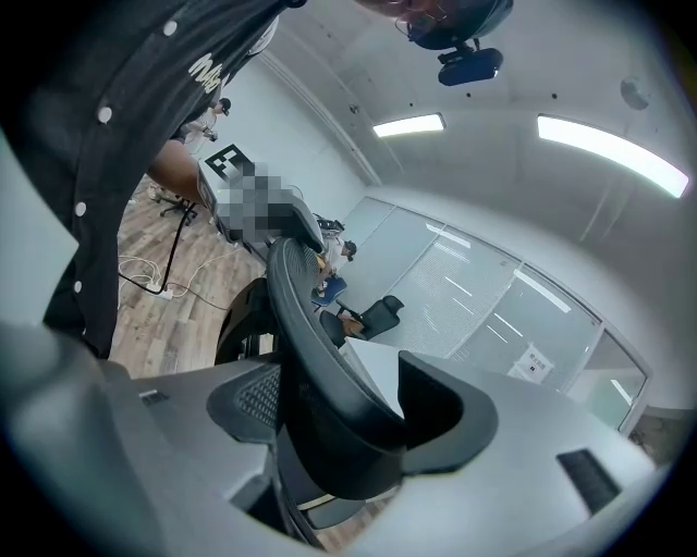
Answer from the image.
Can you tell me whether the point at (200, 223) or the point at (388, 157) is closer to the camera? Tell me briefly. The point at (200, 223) is closest.
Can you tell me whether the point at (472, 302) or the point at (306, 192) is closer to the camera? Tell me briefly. The point at (472, 302) is closest.
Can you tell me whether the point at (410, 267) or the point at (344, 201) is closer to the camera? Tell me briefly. The point at (410, 267) is closest.
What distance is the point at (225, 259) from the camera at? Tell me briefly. About 1.75 meters.
